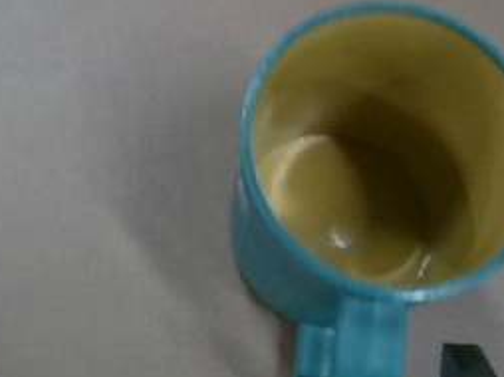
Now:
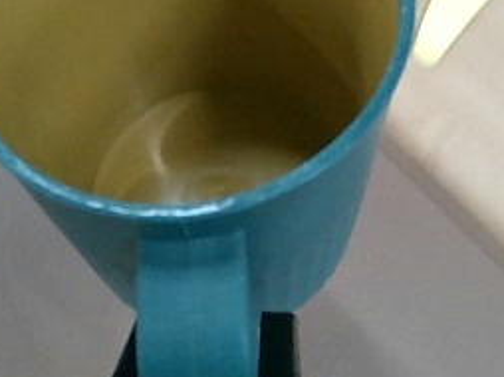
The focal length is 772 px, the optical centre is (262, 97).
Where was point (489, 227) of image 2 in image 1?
out of view
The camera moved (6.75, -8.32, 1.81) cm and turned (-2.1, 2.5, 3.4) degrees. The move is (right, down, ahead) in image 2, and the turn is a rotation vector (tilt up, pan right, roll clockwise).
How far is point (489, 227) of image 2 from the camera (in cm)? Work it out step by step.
Match in image 1: out of view, so can't triangulate
Depth by eye ≈ 31.1 cm
